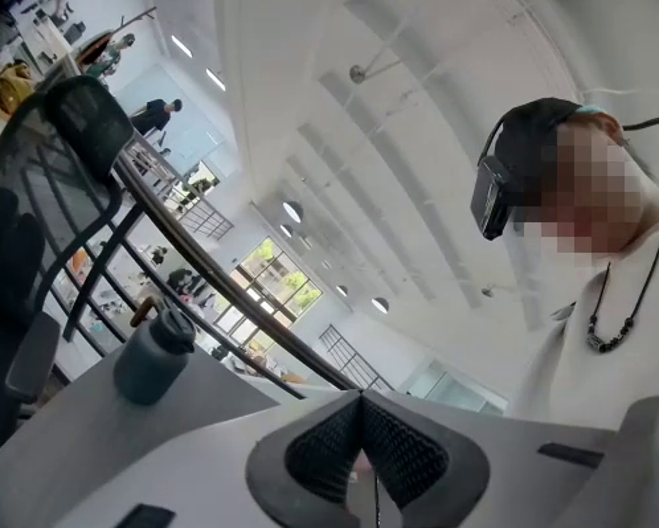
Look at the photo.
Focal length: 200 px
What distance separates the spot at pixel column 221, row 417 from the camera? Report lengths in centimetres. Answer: 45.8 cm
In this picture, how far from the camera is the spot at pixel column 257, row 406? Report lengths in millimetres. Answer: 630 mm
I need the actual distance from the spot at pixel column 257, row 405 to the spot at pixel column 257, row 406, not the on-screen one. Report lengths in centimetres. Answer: 0.9 cm
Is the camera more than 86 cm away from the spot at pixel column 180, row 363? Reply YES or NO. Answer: NO
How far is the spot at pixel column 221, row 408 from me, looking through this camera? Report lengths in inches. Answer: 19.3 in
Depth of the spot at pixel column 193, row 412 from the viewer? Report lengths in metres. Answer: 0.400 m
